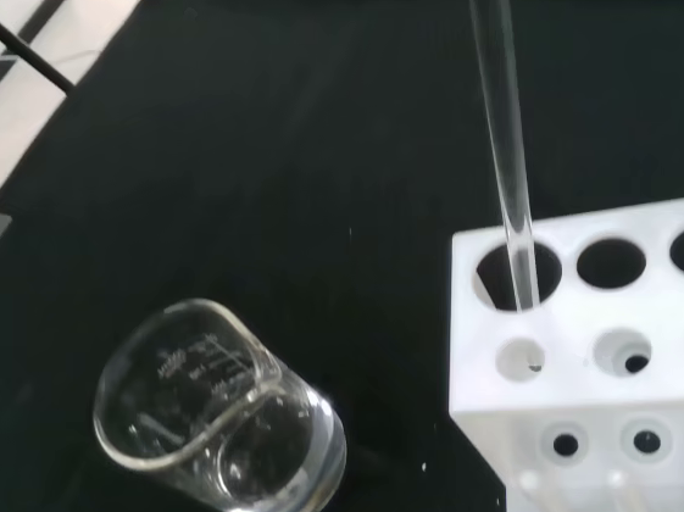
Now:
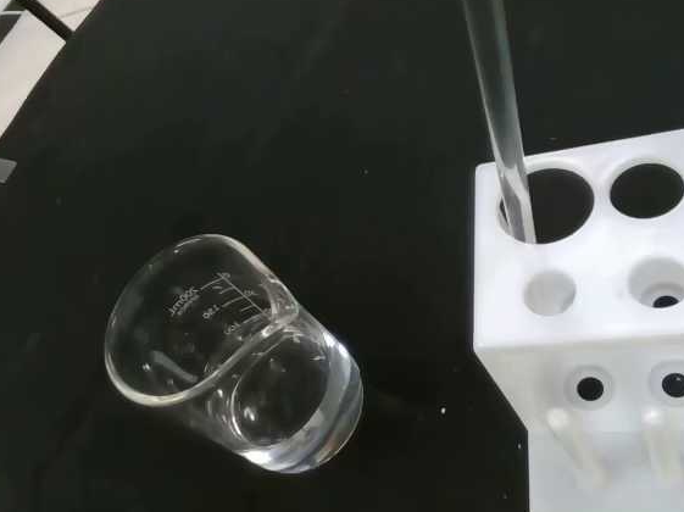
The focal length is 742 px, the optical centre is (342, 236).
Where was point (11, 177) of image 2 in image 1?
[6, 232]
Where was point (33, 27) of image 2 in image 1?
[28, 73]
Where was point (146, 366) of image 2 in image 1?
[133, 428]
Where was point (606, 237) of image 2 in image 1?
[573, 306]
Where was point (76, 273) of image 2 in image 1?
[67, 327]
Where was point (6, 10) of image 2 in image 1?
[2, 55]
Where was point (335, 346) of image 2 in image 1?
[319, 404]
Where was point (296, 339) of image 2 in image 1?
[280, 400]
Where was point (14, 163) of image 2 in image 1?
[9, 218]
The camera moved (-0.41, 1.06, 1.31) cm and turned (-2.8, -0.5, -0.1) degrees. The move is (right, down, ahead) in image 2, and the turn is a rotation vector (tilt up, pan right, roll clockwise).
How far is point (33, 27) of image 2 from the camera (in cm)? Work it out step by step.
Same point in image 1: (28, 73)
Lens distortion: small
Without the rotation = (28, 73) rotated by (2.8, 0.5, 0.1) degrees = (32, 35)
Disparity in y = 35 - 27 = 8 px, too small to triangulate
Depth ≈ 221.0 cm
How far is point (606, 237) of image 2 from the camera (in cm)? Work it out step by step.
Same point in image 1: (573, 306)
Lens distortion: small
Without the rotation = (573, 306) rotated by (2.8, 0.5, 0.1) degrees = (579, 270)
Disparity in y = 270 - 237 = 33 px
Pixels from centre = 270 - 236 = 34 px
Depth = (focal length × move down - pixels from centre × move ahead) / disparity = (742 × 1.06 - 34 × 1.31) / 33 = (786.52 - 44.54) / 33 = 741.98 / 33 = 22.5 cm
